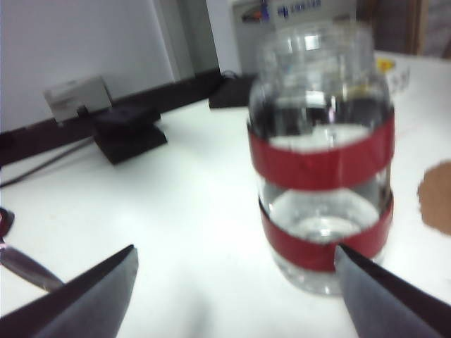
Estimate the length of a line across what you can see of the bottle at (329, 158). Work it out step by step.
Actual span ≈ 5.7 cm
Opposite edges: (252, 158), (391, 158)
Span in pixels = 391 − 252 = 139 px
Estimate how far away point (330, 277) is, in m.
0.154
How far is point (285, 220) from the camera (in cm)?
14.4
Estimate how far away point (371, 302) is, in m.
0.072
